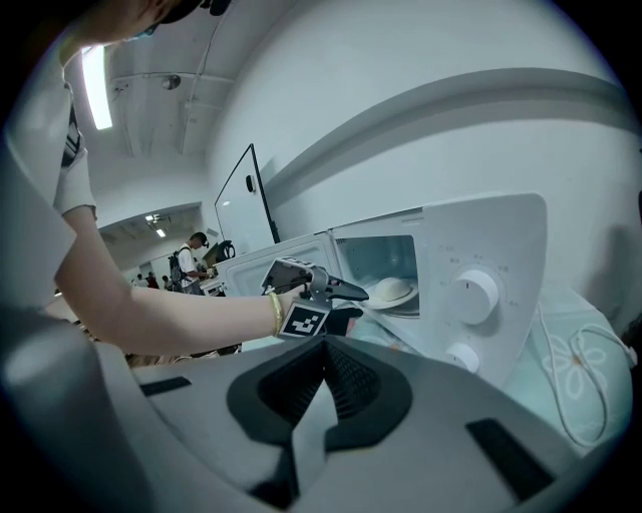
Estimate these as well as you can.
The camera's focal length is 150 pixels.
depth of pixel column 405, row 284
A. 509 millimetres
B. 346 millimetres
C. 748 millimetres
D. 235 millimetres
B
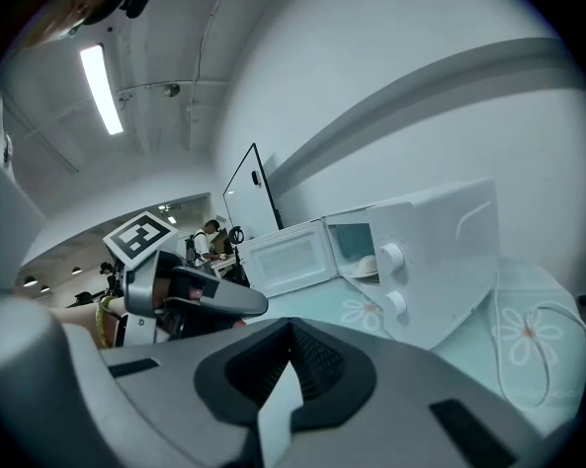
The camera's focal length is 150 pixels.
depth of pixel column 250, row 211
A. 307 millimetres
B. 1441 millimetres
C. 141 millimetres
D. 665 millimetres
B
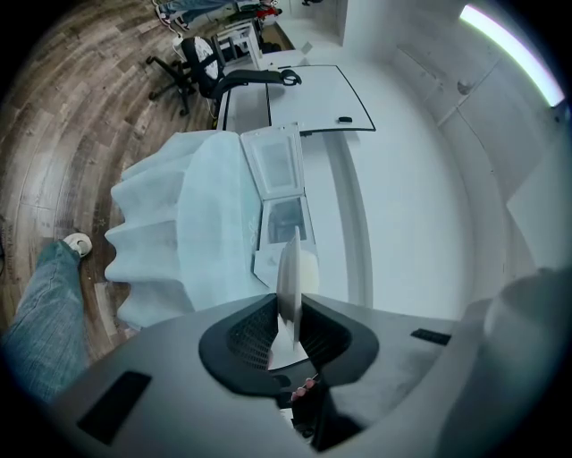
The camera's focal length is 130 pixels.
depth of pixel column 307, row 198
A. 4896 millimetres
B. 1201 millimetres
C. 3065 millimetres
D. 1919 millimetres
B
